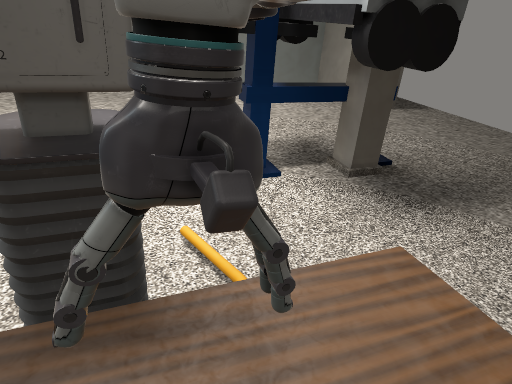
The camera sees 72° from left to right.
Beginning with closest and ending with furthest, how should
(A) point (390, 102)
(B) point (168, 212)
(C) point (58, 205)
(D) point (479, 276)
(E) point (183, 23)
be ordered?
(E) point (183, 23), (C) point (58, 205), (D) point (479, 276), (B) point (168, 212), (A) point (390, 102)

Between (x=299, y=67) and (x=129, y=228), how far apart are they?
28.326ft

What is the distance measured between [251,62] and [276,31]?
0.323m

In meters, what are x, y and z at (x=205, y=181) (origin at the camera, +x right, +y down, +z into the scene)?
(-0.023, -0.005, 0.157)

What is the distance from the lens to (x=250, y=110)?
3.189 m

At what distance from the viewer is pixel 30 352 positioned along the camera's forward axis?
62.8 centimetres

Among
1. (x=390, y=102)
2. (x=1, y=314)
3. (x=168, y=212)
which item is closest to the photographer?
(x=1, y=314)

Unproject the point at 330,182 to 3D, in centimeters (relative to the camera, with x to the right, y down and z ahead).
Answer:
(73.1, -9.3, 344.5)

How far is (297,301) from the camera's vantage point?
0.787m

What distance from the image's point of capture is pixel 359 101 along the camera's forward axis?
3347mm

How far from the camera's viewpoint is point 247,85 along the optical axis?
3.116 meters

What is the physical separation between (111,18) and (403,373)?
870mm

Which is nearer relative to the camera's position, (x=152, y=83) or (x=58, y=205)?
(x=152, y=83)

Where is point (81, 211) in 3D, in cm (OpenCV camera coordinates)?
(-37.9, 4.2, 76.3)

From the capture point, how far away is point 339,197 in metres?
3.166

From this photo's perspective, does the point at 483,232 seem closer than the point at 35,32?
No

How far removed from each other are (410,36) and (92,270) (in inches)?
105.70

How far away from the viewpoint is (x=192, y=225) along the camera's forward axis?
258.6 centimetres

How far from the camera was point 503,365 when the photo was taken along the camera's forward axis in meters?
0.674

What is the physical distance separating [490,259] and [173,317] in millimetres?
2526

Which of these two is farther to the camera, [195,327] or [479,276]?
[479,276]

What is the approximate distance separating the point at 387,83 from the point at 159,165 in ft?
11.513

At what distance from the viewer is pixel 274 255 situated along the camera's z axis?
0.238 meters
